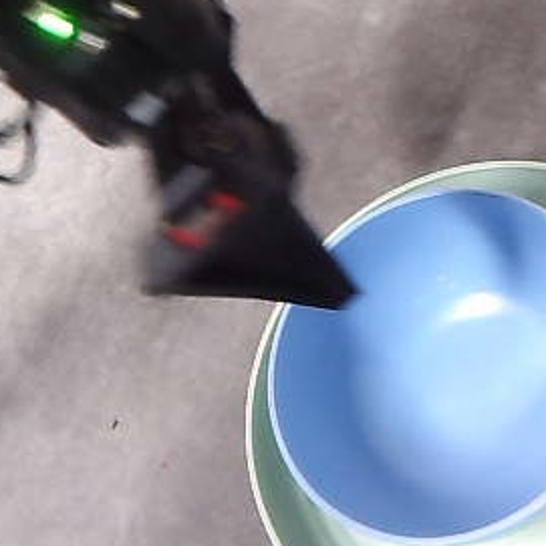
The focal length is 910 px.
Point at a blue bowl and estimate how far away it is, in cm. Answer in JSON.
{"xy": [422, 401], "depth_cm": 38.5}
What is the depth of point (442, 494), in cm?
35.2
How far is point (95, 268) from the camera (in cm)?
54.5
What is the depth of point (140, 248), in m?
0.532
